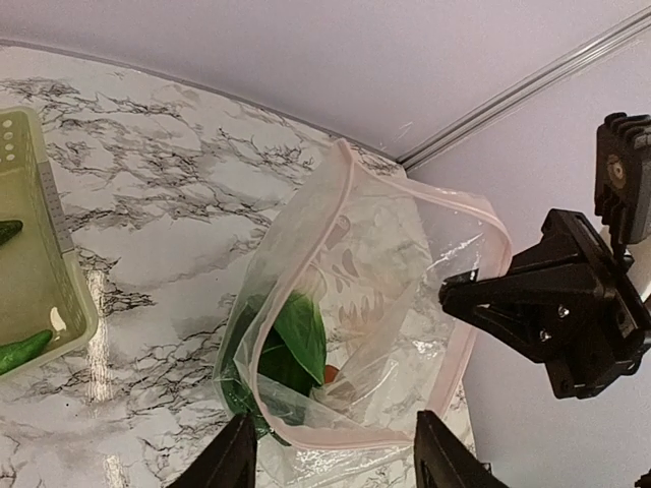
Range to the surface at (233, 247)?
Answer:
39.6 cm
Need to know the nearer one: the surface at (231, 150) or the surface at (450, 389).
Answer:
the surface at (450, 389)
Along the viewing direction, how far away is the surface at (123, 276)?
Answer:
29.4 cm
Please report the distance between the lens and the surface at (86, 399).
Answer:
22.8 cm
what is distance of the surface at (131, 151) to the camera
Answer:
34.3 cm
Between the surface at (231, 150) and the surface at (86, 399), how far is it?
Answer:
35.5 cm
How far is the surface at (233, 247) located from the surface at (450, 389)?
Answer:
29.5 cm
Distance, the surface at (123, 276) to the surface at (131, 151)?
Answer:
15.1 cm
